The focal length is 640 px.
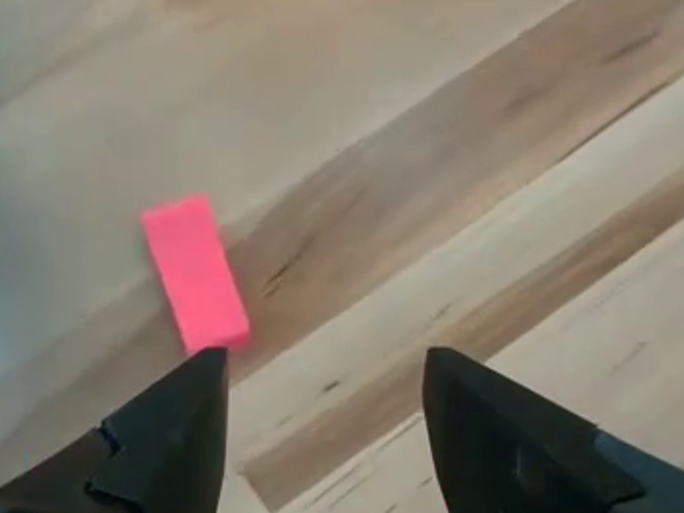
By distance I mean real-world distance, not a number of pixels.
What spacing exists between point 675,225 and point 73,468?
0.24 meters

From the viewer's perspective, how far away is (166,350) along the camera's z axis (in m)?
0.20

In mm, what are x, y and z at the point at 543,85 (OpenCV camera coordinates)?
(68, -59, 227)

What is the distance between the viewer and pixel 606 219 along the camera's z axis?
0.24m

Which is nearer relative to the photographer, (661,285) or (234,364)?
(234,364)

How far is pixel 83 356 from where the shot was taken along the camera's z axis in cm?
19.0

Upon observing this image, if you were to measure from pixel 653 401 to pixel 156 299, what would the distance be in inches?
7.31

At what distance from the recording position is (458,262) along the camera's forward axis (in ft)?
0.73

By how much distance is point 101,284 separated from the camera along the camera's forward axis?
7.47 inches

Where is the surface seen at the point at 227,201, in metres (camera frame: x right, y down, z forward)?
(-0.037, -0.017, 0.199)

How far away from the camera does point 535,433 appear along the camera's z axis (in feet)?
0.25

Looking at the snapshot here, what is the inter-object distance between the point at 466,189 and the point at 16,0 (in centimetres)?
15.3

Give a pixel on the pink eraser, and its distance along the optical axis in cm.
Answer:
[193,272], 19.4 cm

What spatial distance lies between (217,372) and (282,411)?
0.12 m

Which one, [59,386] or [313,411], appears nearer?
[59,386]

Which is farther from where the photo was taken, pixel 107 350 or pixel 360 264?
pixel 360 264

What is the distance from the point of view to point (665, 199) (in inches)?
9.56

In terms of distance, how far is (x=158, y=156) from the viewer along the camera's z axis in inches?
7.57
